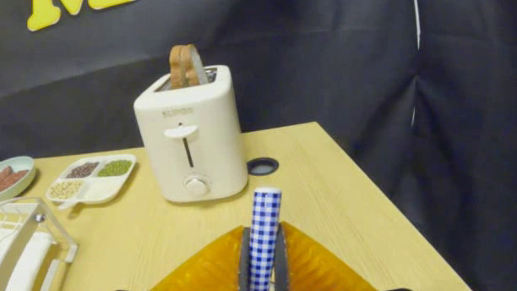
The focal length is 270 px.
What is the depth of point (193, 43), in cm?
59.1
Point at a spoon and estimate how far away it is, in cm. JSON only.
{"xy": [263, 242], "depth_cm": 10.9}
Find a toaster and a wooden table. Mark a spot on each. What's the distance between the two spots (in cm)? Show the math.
Toaster: pixel (193, 142), depth ≈ 30.0 cm
Wooden table: pixel (357, 208), depth ≈ 29.5 cm
Offset across the image ≈ 21.2 cm
Depth offset = 30.0 − 29.5 = 0.5 cm
Total distance = √(offset across the image² + depth offset²) = √(21.2² + 0.5²) = 21.2 cm
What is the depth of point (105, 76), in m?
0.57
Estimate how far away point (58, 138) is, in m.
0.59
